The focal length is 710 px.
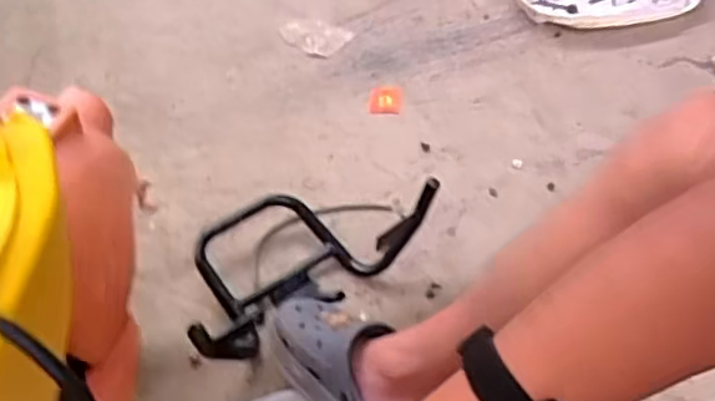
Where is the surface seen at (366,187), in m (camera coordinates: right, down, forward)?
(0.014, -0.019, 1.034)

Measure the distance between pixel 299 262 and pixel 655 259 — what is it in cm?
67.8

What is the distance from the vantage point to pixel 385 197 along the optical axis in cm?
101.8

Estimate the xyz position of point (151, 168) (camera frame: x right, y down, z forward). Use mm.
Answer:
(-310, -48, 1073)

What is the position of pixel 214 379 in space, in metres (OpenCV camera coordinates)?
(-0.164, 0.206, 0.821)

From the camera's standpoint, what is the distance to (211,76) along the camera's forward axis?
4.080 ft

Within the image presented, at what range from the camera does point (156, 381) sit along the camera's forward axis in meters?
0.814

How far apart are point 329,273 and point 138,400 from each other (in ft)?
0.894

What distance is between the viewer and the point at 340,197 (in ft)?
3.335

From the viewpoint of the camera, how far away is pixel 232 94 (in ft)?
3.982

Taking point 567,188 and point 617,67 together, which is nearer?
point 567,188

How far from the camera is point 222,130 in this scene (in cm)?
113.6

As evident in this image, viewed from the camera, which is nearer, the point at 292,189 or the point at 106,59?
the point at 292,189

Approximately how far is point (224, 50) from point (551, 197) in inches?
25.74

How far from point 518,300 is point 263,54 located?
2.780 feet

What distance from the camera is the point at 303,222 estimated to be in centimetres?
96.9

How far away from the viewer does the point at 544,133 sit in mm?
1110

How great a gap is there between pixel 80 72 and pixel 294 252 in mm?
618

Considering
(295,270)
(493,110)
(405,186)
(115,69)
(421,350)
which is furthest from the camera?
(115,69)

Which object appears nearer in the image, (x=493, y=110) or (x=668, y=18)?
(x=493, y=110)

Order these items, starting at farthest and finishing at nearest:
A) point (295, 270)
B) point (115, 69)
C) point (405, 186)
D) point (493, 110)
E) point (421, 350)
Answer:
point (115, 69)
point (493, 110)
point (405, 186)
point (295, 270)
point (421, 350)

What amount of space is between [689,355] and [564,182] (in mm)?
730

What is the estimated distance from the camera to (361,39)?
51.58 inches
